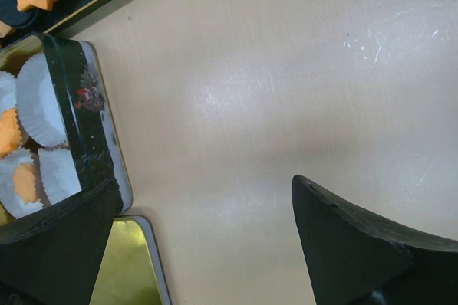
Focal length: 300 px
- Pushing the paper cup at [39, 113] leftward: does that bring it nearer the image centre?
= no
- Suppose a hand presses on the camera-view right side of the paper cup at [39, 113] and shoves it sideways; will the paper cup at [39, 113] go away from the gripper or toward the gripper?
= away from the gripper
